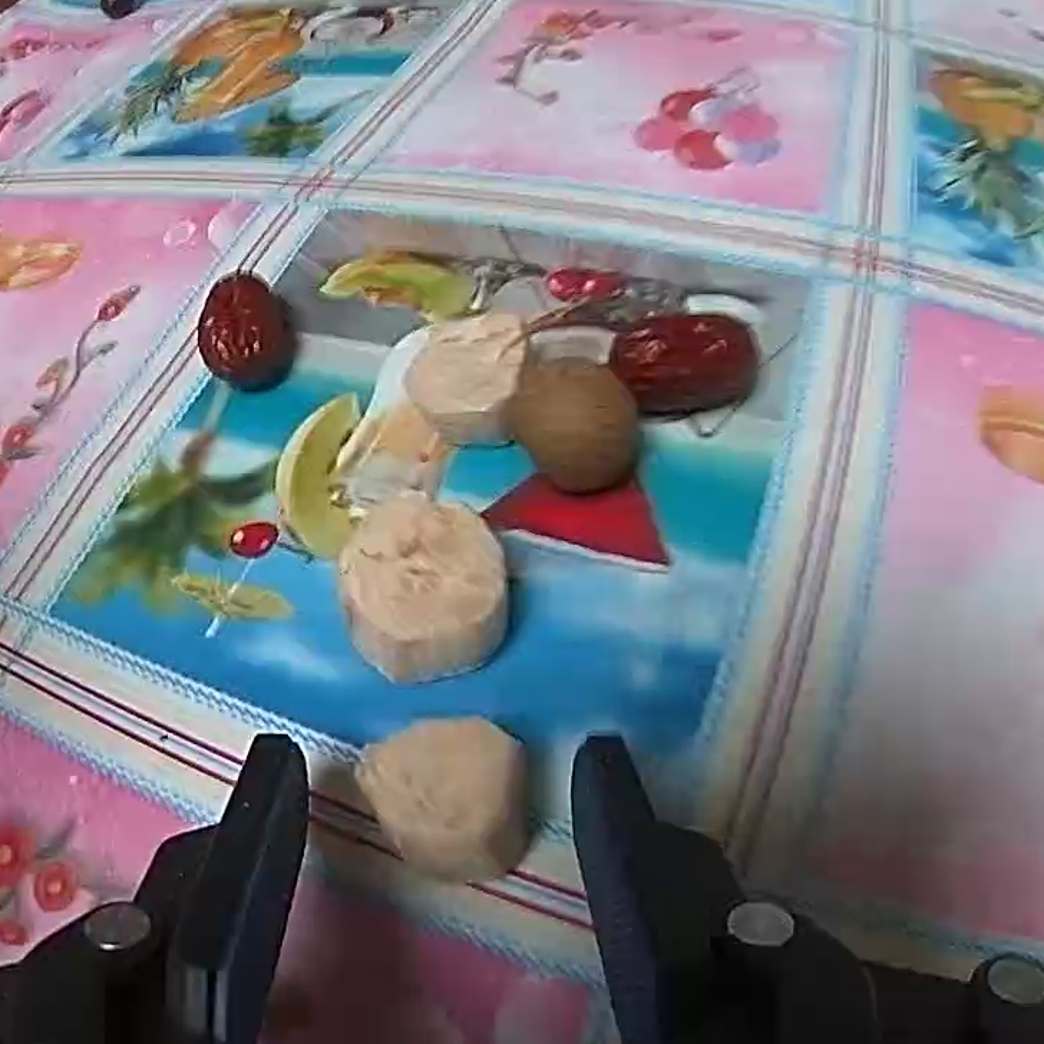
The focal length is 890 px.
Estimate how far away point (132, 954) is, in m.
0.073
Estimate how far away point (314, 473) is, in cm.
17.0
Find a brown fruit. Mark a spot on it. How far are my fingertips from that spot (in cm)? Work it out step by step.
Where the fingertips would meet: at (446, 773), depth ≈ 12.9 cm
Brown fruit: at (245, 346), depth ≈ 18.0 cm
Forward = object depth - fingertip depth = 18.0 - 12.9 = 5.1 cm
Right of the fingertips ≈ -4.2 cm
Down from the fingertips ≈ -7.5 cm
Distance = √(forward² + right² + down²) = √(5.1² + (-4.2)² + (-7.5)²) = 10.0 cm
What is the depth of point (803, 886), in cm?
11.1
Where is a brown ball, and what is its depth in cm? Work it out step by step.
Position in the image: (572, 418)
Edge pixels: (573, 357), (573, 492)
Span in pixels = 492 - 357 = 135 px
Actual span ≈ 2.3 cm
Distance from the camera = focal length · actual span / span in pixels = 890 · 2.3 / 135 = 15.2 cm
